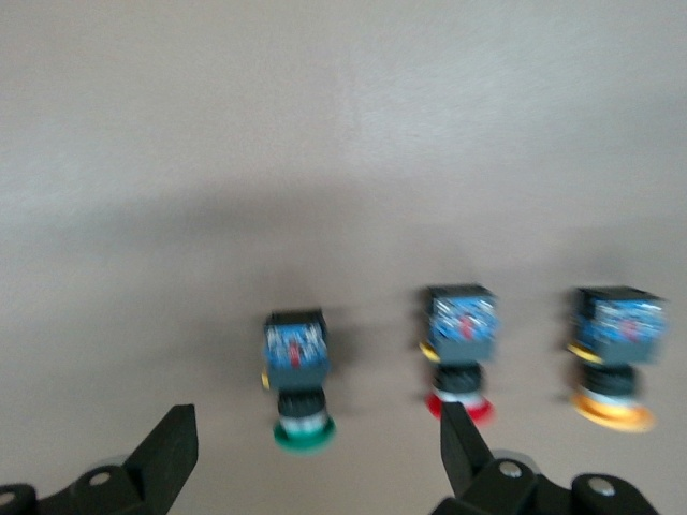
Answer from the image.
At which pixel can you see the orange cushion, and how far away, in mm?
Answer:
I can't spot any orange cushion.
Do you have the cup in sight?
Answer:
No
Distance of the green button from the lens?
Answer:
The camera is 227 millimetres from the green button.
